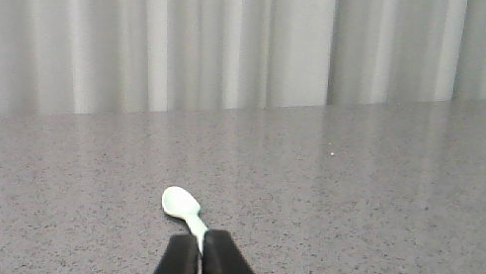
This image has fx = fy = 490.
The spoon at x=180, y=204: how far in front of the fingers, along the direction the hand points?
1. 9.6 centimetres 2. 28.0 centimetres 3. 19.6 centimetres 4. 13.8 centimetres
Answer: 2
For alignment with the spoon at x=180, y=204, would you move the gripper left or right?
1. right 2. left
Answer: 2
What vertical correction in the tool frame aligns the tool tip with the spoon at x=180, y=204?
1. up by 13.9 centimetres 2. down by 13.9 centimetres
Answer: 2
